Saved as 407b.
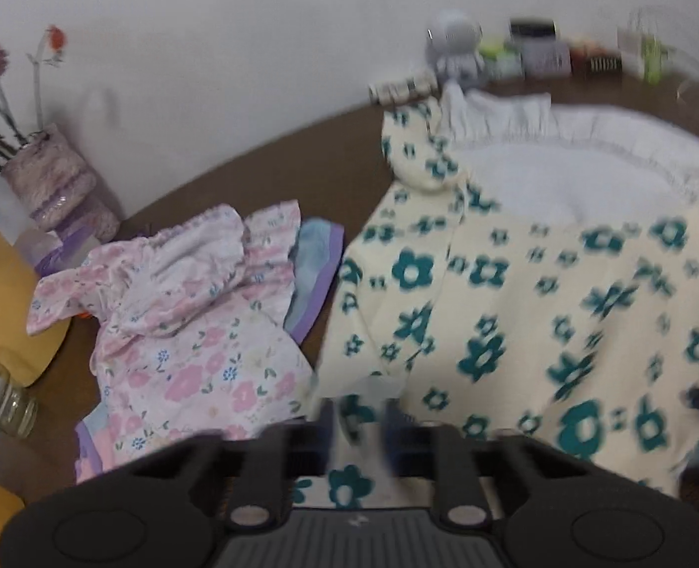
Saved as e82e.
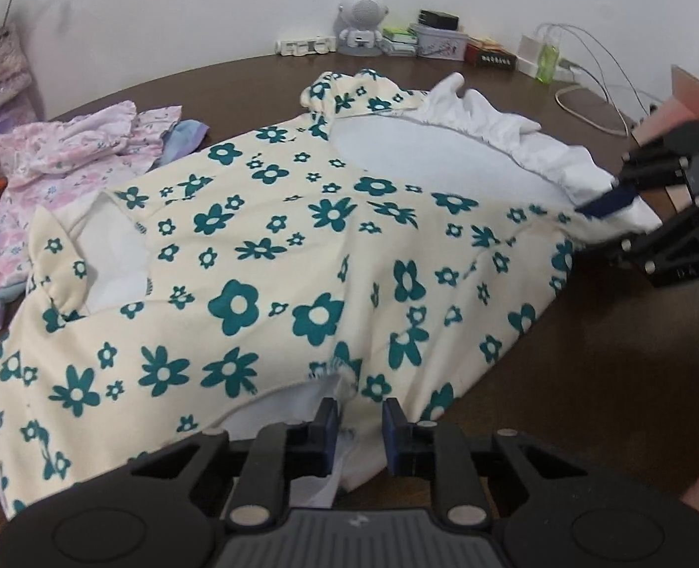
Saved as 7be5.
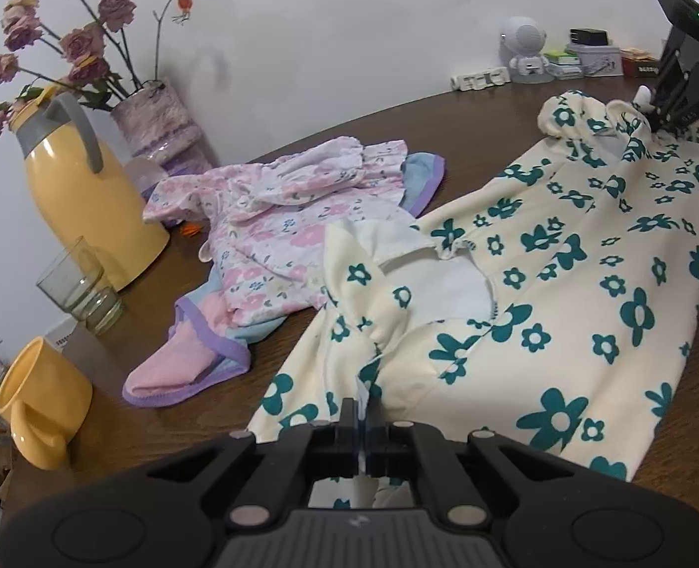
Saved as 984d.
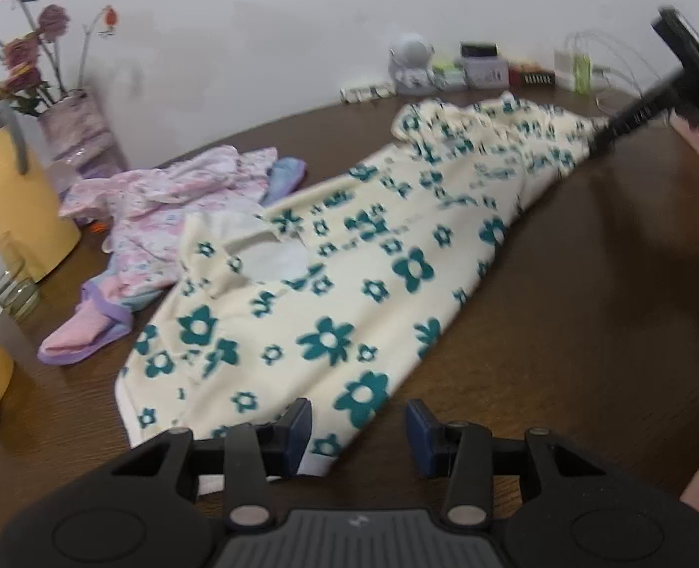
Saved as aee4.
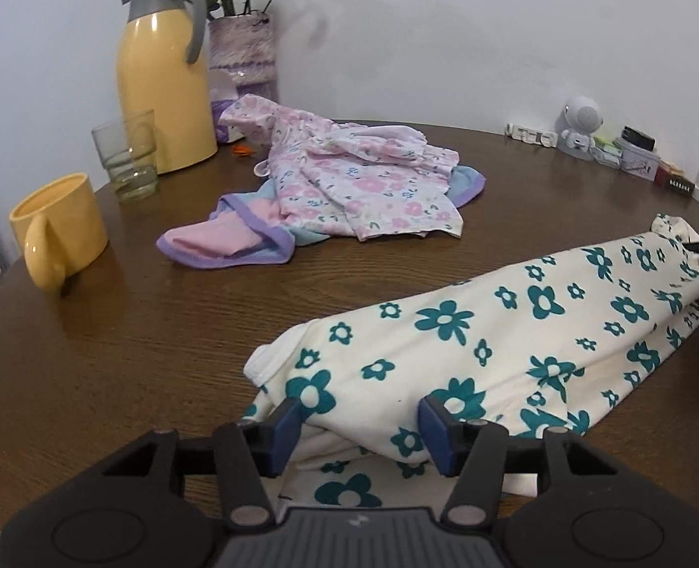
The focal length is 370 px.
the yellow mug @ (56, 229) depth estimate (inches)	10
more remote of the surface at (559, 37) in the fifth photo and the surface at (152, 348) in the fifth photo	surface at (559, 37) in the fifth photo
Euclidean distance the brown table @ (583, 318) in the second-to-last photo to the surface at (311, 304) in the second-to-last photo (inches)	7
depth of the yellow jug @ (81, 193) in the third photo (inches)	15
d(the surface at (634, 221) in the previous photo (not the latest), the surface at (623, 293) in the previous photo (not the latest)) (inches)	4
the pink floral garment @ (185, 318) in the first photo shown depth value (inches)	10
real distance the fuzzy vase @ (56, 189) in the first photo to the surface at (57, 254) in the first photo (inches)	4
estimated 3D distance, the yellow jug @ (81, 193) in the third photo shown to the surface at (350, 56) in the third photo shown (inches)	20
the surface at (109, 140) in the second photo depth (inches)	11
